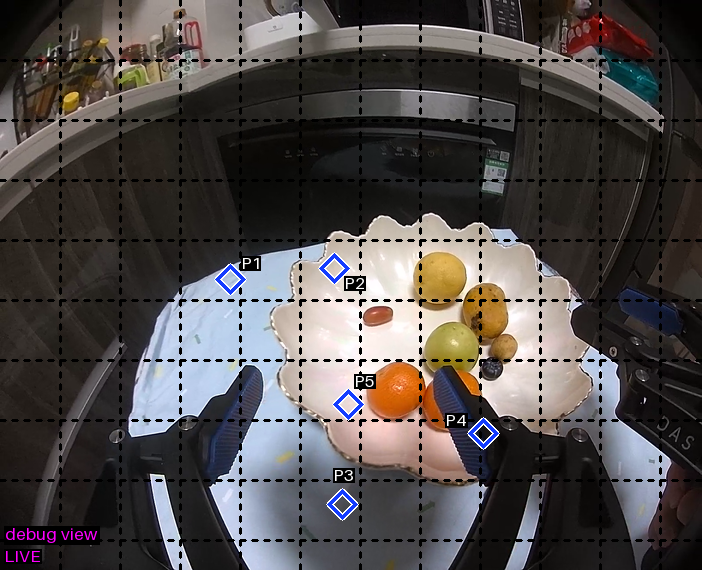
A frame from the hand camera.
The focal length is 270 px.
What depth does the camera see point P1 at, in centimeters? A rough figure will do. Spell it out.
thirty-five centimetres
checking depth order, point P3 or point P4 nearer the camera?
point P4
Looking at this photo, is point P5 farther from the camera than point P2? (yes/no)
no
